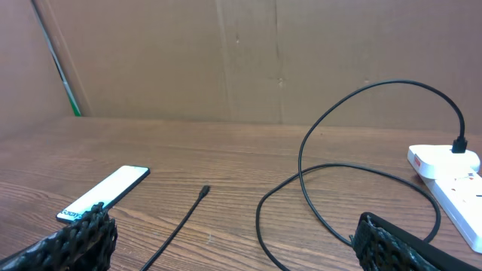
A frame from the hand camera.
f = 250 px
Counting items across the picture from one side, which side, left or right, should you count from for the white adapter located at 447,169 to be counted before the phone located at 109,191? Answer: Right.
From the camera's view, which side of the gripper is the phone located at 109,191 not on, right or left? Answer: Right.
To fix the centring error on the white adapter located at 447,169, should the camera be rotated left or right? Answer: Right.
